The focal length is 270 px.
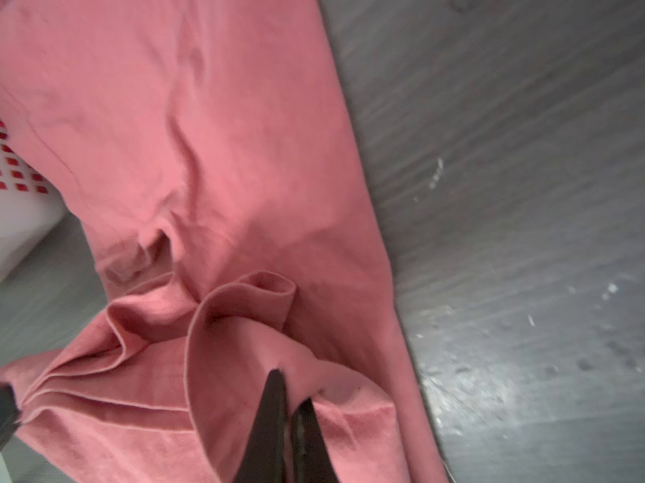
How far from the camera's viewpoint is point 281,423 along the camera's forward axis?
0.236 ft

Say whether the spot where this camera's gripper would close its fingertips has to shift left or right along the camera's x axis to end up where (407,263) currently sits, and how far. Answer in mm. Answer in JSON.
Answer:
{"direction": "right", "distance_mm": 49}

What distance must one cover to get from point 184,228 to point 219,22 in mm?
105

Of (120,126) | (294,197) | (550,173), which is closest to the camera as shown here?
(550,173)

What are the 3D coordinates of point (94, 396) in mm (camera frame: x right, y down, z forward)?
(-122, 78, 135)

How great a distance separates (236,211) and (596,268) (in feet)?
0.513

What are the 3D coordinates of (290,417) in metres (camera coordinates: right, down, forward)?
(-0.009, 0.047, 0.077)

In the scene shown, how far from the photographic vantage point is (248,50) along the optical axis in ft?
0.435

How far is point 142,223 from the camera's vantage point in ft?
0.590

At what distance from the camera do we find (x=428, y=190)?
0.406 feet

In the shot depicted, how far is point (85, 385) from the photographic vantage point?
0.138m

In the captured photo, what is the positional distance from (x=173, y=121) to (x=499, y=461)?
233mm

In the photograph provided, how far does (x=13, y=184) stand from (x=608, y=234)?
1.145ft

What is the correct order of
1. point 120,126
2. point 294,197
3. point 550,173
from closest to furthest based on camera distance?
point 550,173 < point 294,197 < point 120,126

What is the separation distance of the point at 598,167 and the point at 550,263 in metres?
0.034

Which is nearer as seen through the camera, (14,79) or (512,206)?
(512,206)

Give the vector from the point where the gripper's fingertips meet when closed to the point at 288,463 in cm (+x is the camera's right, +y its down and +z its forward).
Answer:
(0.1, -0.3, -3.2)

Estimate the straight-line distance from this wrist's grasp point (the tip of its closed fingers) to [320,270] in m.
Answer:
0.061

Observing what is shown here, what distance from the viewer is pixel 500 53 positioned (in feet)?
0.355

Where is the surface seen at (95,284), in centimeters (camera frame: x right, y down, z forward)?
(-21.6, 3.8, 23.9)

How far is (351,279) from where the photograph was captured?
0.138m

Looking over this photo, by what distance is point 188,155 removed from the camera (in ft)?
0.498

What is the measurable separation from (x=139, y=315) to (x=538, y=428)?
0.209 meters

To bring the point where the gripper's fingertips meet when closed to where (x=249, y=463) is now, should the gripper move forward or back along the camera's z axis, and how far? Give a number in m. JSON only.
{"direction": "back", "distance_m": 0.034}

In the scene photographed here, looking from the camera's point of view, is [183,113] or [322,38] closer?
[322,38]

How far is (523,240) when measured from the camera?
0.114 metres
